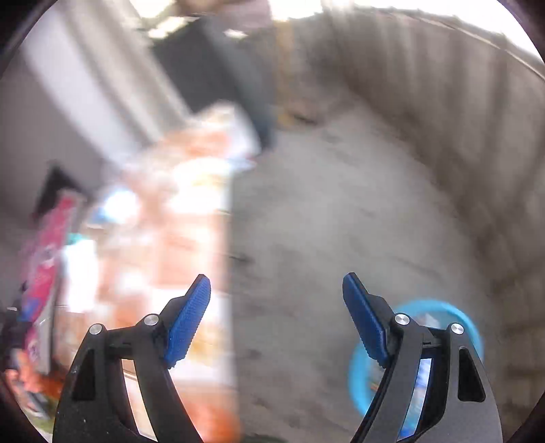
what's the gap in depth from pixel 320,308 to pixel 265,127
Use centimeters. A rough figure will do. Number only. 42
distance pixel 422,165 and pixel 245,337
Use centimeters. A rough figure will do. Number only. 90
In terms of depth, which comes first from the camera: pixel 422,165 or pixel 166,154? pixel 166,154
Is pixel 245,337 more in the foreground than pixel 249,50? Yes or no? Yes
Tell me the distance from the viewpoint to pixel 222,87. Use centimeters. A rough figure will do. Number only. 75
